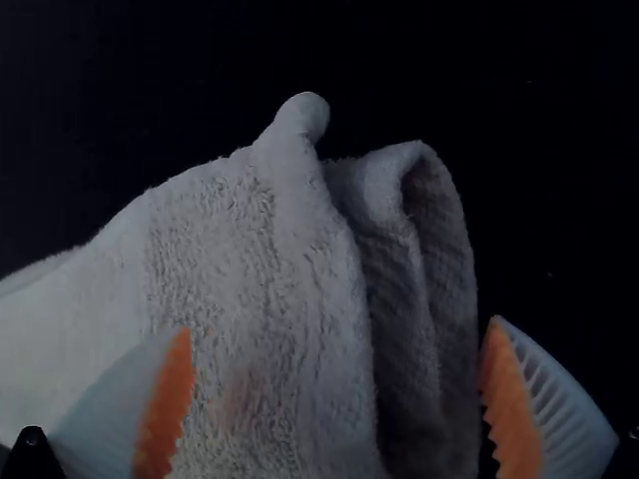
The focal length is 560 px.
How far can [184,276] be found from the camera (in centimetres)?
14.9

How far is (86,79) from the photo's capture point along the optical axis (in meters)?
0.238

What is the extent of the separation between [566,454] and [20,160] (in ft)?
1.014

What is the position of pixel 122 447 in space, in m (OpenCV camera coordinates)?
(-0.041, 0.040, 0.098)

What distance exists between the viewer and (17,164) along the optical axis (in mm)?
279

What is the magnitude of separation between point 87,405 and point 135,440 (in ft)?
0.047

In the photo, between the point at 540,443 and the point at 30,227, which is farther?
the point at 30,227

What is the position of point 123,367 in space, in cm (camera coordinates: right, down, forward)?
(-4.7, 2.7, 11.6)

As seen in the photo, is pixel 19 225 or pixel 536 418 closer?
pixel 536 418

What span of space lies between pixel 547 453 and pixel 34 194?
0.272 meters

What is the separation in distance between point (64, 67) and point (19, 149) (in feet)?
0.209

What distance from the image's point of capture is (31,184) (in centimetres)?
26.4

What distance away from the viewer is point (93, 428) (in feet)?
0.329

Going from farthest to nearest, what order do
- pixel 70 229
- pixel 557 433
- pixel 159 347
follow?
pixel 70 229 → pixel 159 347 → pixel 557 433

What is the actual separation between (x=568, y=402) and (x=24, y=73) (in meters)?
0.347

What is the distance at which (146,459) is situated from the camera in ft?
0.328

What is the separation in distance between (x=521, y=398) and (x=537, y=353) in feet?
0.036

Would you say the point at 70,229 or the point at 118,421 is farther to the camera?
the point at 70,229

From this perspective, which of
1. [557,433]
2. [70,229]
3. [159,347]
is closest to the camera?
[557,433]

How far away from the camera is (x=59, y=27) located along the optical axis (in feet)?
0.867

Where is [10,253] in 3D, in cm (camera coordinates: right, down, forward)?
(-18.9, 0.2, 27.8)

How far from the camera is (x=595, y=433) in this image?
3.65 inches

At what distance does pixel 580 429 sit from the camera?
0.094 metres
